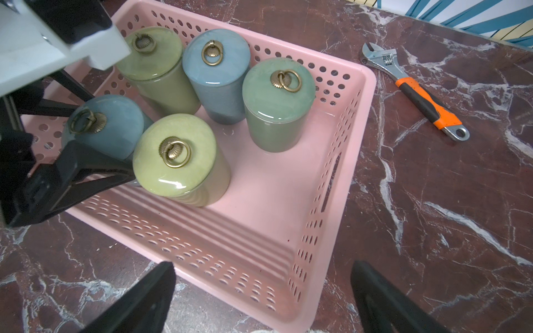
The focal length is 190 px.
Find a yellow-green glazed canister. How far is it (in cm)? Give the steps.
Location: (179, 161)
Opposite edges: (172, 198), (197, 117)
Span in the image = sqrt((197 - 172)^2 + (198 - 117)^2) = 85 px
Physical span: about 7.7 cm
Depth = focal length * physical span / span in the image = 190 * 7.7 / 85 = 17.2 cm
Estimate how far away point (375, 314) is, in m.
0.08
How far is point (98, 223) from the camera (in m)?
0.16
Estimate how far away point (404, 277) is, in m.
0.22
